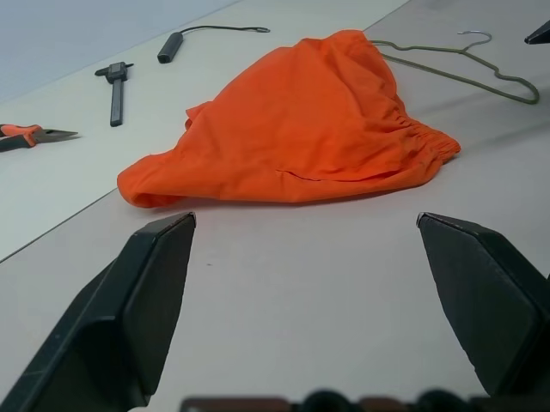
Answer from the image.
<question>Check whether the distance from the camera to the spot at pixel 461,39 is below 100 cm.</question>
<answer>Yes</answer>
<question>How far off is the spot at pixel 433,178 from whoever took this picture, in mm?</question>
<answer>329 mm</answer>
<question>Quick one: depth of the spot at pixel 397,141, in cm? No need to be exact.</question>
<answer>34 cm</answer>
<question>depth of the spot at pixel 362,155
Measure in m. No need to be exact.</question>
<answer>0.34 m</answer>
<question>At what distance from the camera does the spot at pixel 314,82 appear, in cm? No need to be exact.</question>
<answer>40 cm</answer>
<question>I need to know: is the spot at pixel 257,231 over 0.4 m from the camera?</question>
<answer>No</answer>
